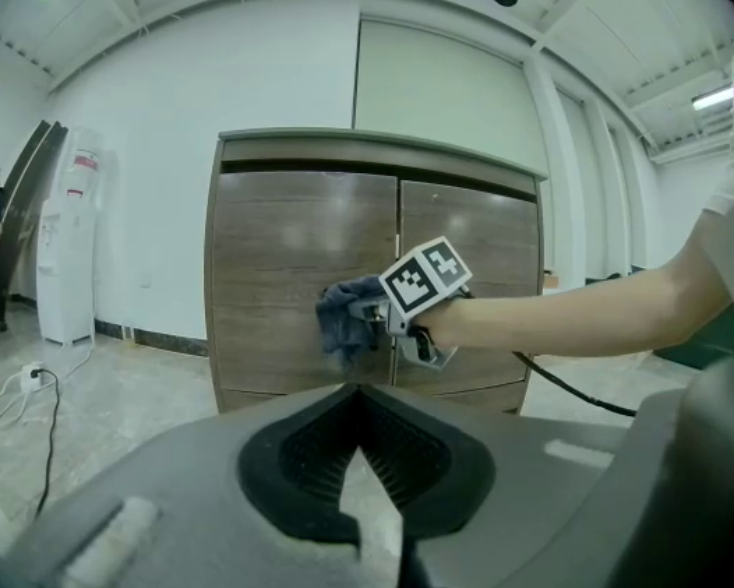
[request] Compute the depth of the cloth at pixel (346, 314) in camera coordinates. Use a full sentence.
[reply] From the viewpoint of this photo, the cloth at pixel (346, 314) is 35.7cm away.
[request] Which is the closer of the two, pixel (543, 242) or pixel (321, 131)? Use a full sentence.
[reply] In this photo, of pixel (543, 242) and pixel (321, 131), the one closer to the camera is pixel (321, 131).
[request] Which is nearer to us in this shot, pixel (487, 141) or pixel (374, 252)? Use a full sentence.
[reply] Out of pixel (487, 141) and pixel (374, 252), closest to the camera is pixel (374, 252).
